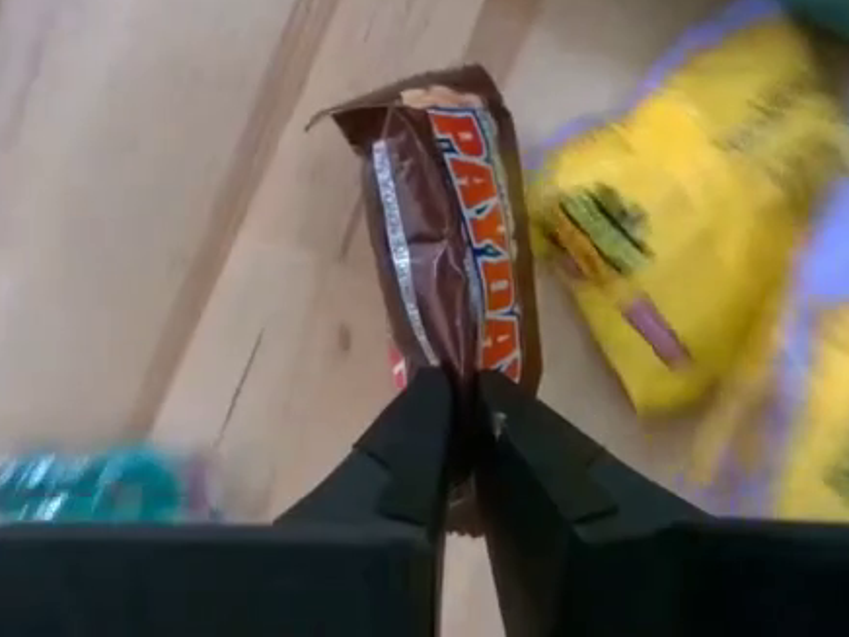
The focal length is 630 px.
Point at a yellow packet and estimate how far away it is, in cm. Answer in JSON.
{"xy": [672, 195], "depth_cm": 13.2}
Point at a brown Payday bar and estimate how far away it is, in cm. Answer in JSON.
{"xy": [427, 129], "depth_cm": 11.1}
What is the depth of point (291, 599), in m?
0.04
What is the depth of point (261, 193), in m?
0.15
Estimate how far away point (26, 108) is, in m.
0.14
